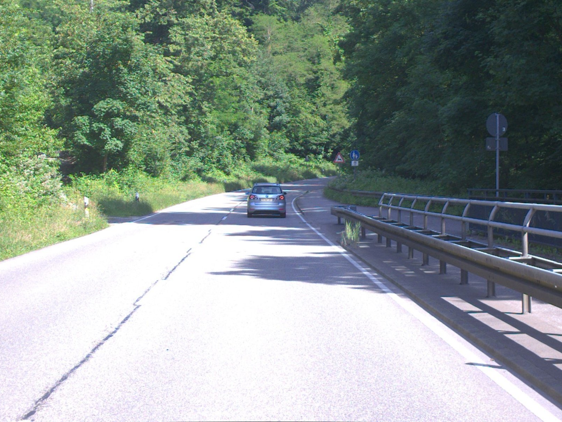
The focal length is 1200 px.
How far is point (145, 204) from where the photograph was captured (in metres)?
56.9

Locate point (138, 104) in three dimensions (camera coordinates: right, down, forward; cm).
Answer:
(-736, -547, 6227)

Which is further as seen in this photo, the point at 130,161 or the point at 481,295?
the point at 130,161

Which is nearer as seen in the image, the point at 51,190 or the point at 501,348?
the point at 501,348

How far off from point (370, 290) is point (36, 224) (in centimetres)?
1562

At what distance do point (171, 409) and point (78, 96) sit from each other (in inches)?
2263

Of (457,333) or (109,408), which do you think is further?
(457,333)

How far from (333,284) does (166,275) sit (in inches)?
128

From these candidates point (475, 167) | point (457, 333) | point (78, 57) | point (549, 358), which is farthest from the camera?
point (78, 57)

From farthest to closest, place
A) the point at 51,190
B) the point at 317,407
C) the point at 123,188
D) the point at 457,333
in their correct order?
the point at 123,188 → the point at 51,190 → the point at 457,333 → the point at 317,407

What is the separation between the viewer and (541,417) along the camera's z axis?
317 inches

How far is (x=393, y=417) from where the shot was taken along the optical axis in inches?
317

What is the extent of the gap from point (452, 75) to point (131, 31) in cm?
1619

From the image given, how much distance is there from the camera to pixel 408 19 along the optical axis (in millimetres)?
76346

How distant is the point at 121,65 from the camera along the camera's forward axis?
6225cm

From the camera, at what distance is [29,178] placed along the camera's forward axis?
42546mm

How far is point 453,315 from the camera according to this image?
44.9 feet

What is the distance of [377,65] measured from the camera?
258 feet

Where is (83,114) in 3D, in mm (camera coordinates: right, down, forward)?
(-10632, -5138, 64603)

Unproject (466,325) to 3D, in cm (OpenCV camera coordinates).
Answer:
(198, 121, 1288)

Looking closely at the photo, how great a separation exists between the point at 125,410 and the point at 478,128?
132 feet

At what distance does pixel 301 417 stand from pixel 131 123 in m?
54.7

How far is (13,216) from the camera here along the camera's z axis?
3175 centimetres
